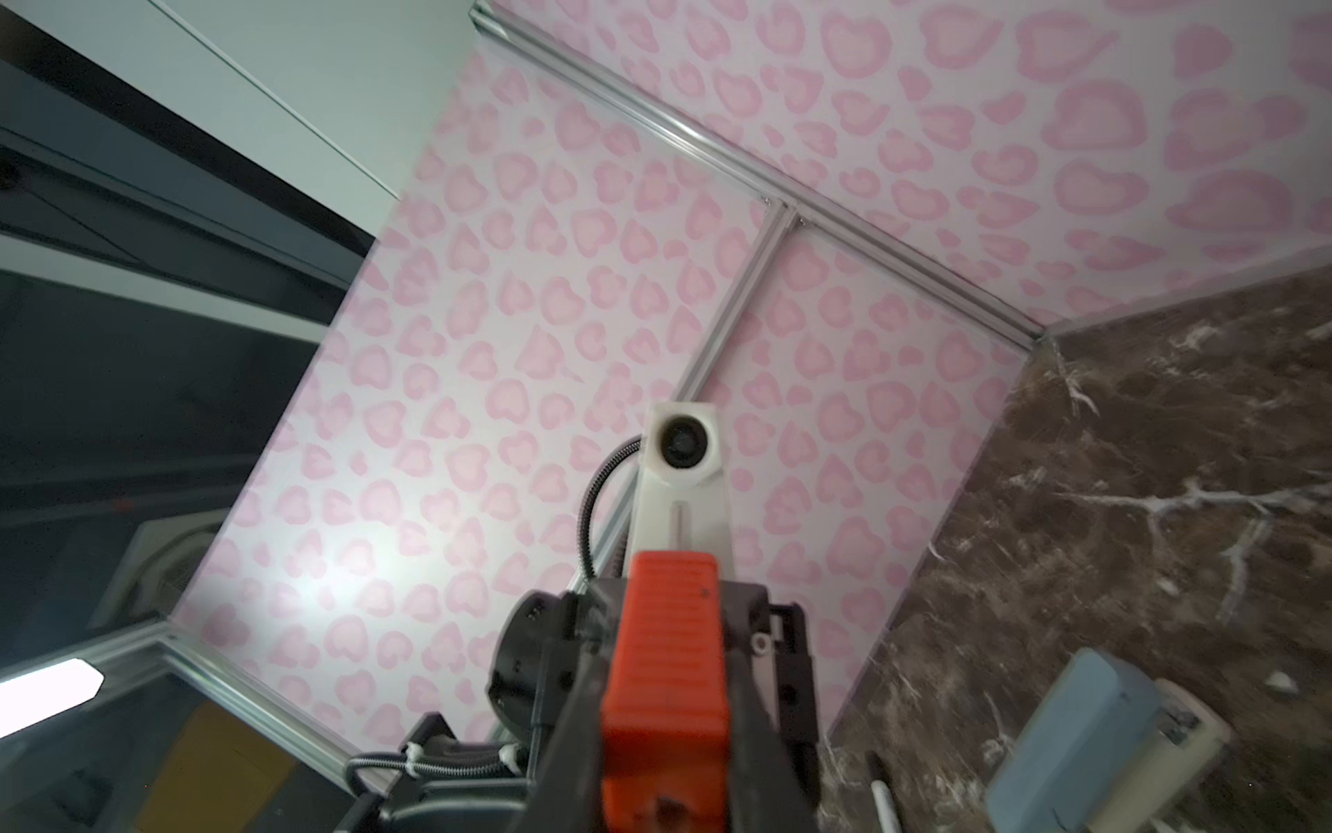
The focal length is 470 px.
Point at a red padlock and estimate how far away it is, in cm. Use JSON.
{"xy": [670, 650], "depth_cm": 8.1}
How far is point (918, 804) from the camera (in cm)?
44.4
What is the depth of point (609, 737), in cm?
6.8
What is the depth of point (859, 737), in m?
0.57
